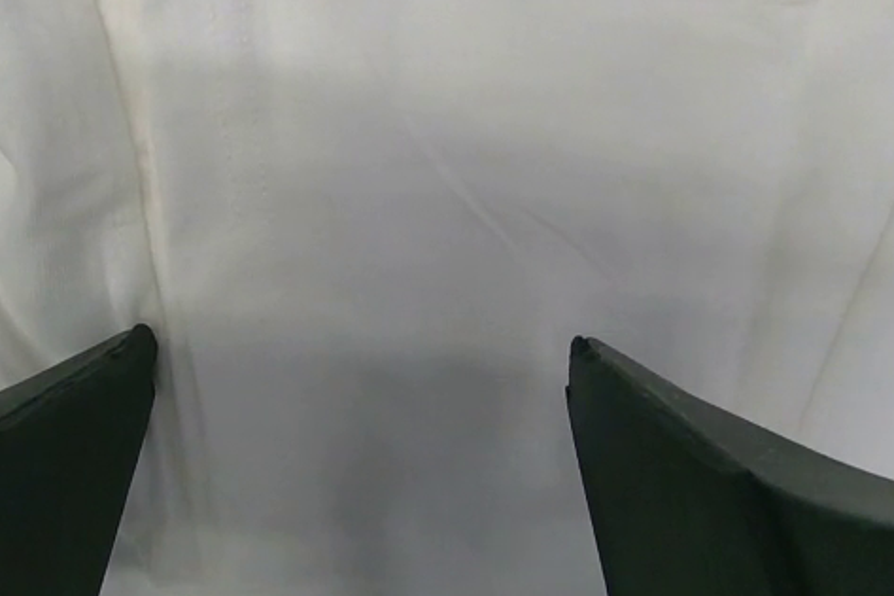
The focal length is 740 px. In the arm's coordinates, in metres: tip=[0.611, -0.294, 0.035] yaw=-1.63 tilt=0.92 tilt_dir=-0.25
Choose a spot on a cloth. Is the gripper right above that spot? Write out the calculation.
Cloth: pixel (382, 101)
Where the gripper would land: (348, 345)
Offset right in the picture ~ 0.006 m
Offset up in the picture ~ 0.052 m
Picture right, in the arm's axes = (cos(yaw), sin(yaw)) = (cos(-1.63), sin(-1.63)) = (-0.059, -0.998)
Picture up, in the arm's axes = (-sin(yaw), cos(yaw)) = (0.998, -0.059)
Move = offset right * picture right + offset up * picture up = 0.006 * (-0.059, -0.998) + 0.052 * (0.998, -0.059) = (0.052, -0.009) m
New position = tip + move = (0.611, -0.294) + (0.052, -0.009) = (0.663, -0.303) m
Distance to move = sqrt(0.052**2 + (-0.009)**2) = 0.053 m
Lined up (within 0.02 m)? 0.053 >= 0.02, so no
